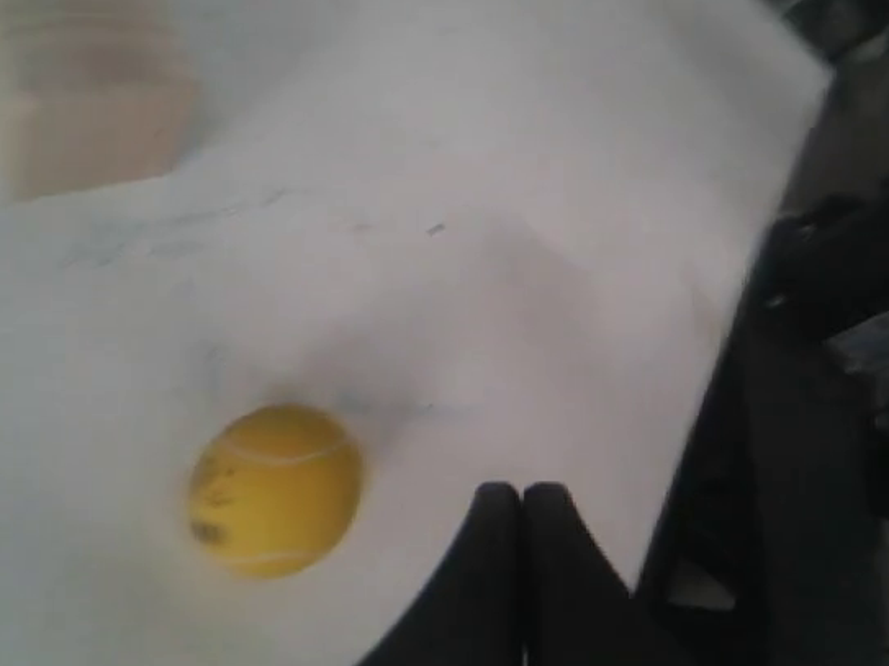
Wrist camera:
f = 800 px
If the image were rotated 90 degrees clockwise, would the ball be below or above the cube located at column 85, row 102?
below
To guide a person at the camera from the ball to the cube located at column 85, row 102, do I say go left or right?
left
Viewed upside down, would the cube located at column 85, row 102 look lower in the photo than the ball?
yes
